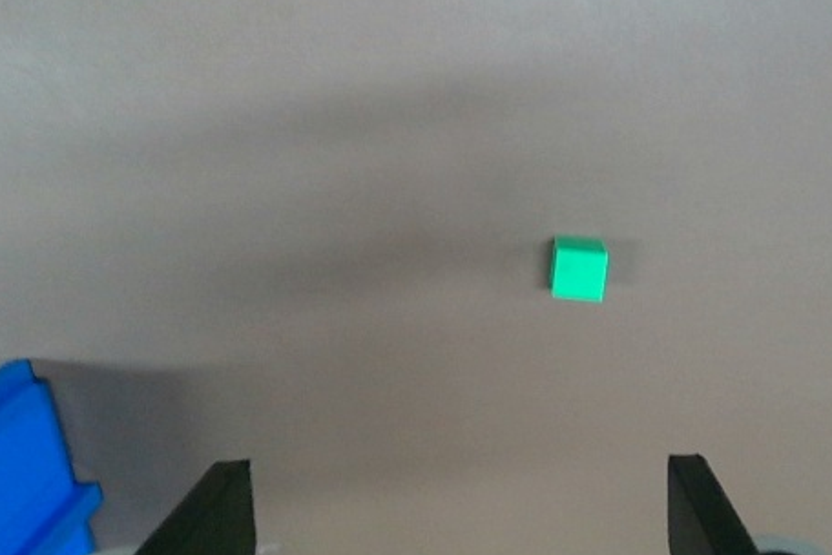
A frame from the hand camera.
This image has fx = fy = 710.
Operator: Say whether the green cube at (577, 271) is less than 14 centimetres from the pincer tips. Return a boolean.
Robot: false
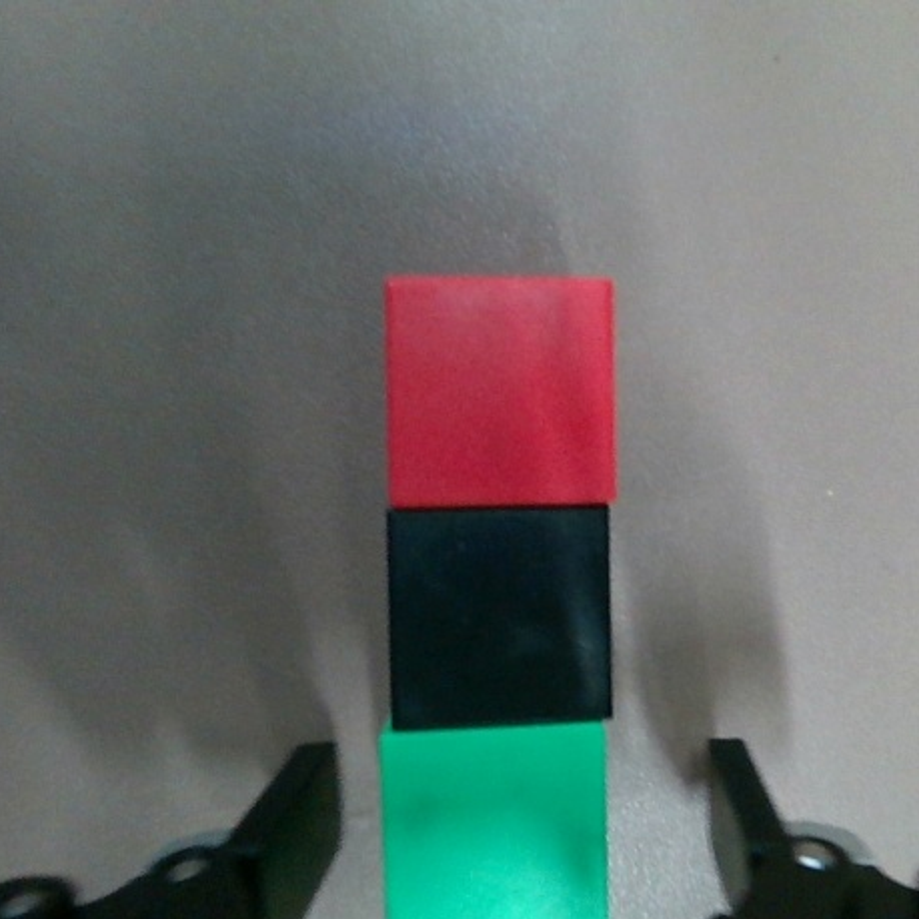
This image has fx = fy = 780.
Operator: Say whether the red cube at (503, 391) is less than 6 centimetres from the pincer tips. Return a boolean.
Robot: false
